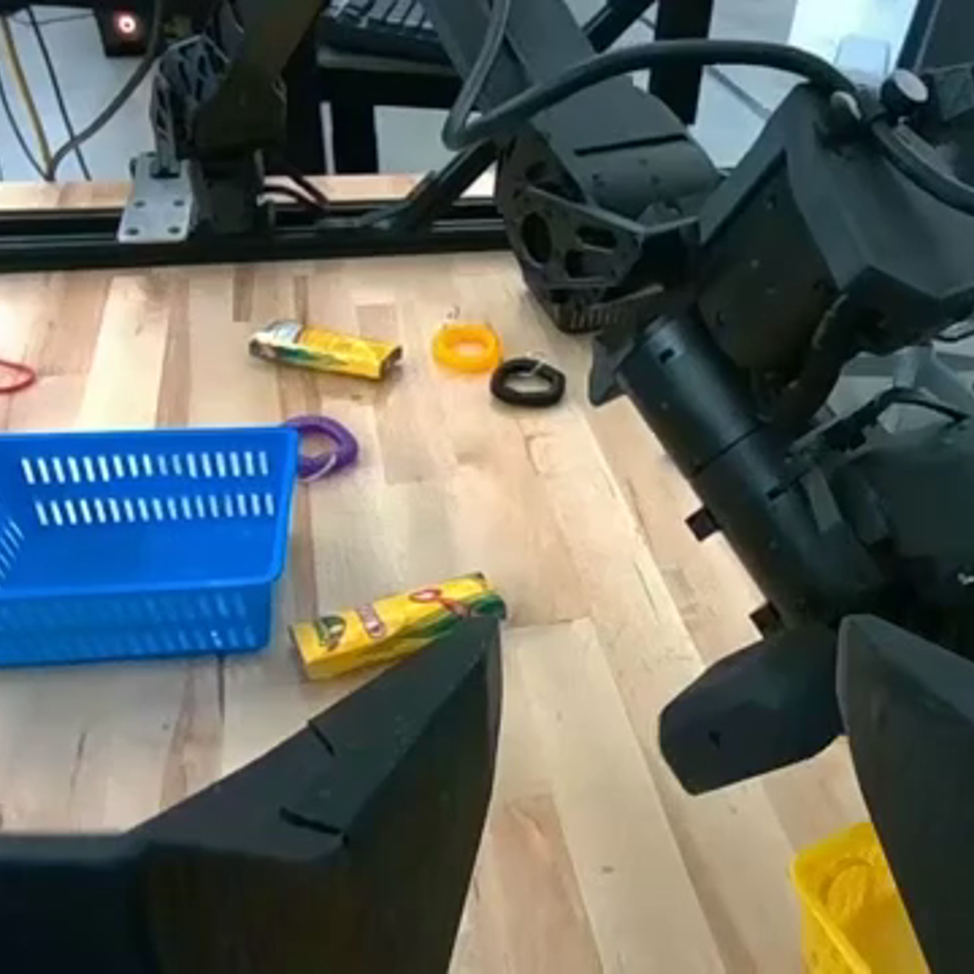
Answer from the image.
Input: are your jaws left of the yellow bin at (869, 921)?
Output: Yep
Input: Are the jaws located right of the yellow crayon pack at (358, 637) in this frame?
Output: Yep
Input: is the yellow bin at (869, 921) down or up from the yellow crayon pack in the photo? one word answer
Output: Down
